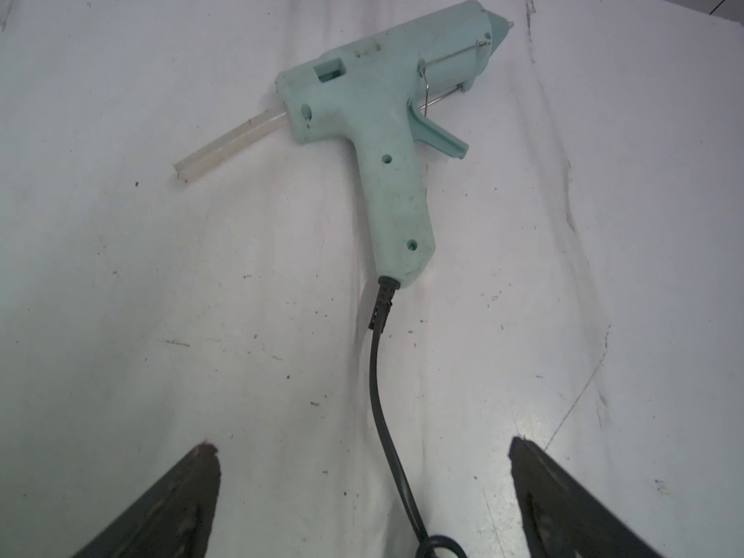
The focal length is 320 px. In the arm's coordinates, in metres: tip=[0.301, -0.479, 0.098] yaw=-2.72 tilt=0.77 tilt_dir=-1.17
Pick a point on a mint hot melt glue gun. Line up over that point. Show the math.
Mint hot melt glue gun: at (357, 95)
Spot straight below the gripper: (350, 423)
Offset right in the picture ≈ 0.003 m
Offset up in the picture ≈ 0.162 m
Picture right, in the arm's axes = (cos(yaw), sin(yaw)) = (cos(-2.72), sin(-2.72)) = (-0.912, -0.409)
Picture up, in the arm's axes = (-sin(yaw), cos(yaw)) = (0.409, -0.912)
Move = offset right · picture right + offset up · picture up = 0.003 · (-0.912, -0.409) + 0.162 · (0.409, -0.912) = (0.064, -0.149) m
New position = tip + move = (0.301, -0.479) + (0.064, -0.149) = (0.365, -0.628) m
Distance to move = √(0.064² + (-0.149)²) = 0.162 m
Lined up already (within 0.02 m)? 0.162 ≥ 0.02, so no
